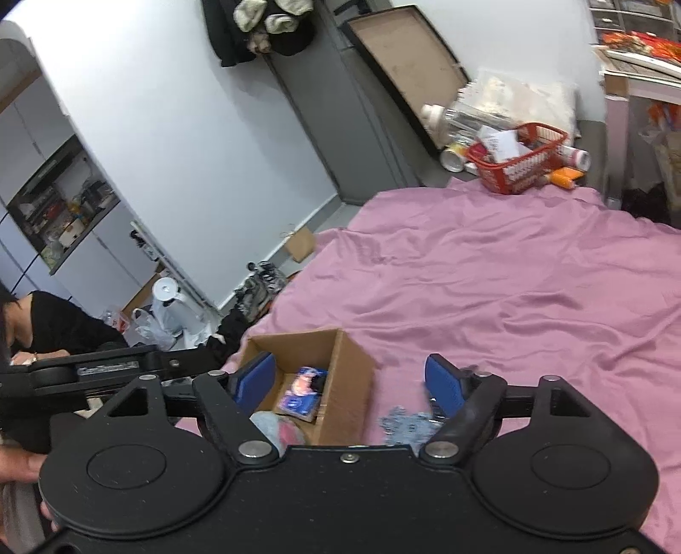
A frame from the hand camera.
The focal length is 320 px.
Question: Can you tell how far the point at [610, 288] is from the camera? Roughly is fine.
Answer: 12 in

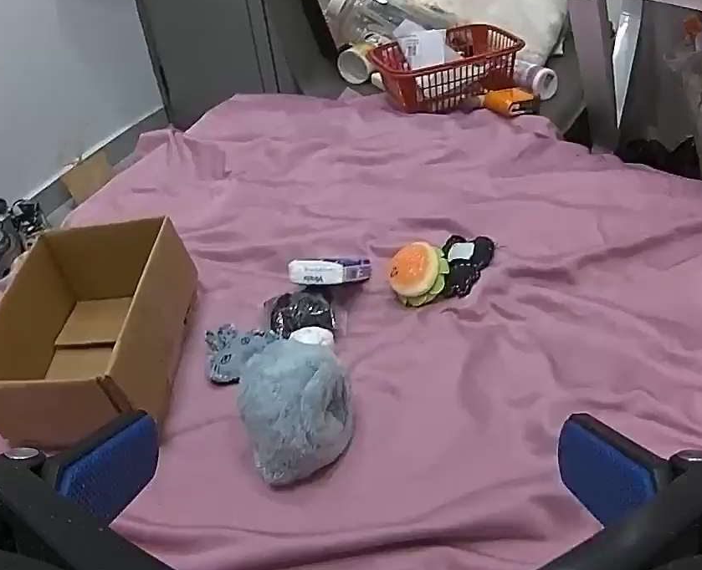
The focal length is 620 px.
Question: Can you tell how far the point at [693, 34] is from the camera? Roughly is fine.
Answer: 33 in

